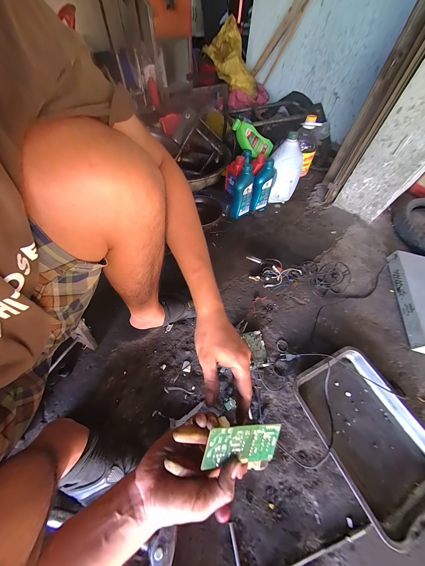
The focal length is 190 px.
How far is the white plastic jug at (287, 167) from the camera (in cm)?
99.7
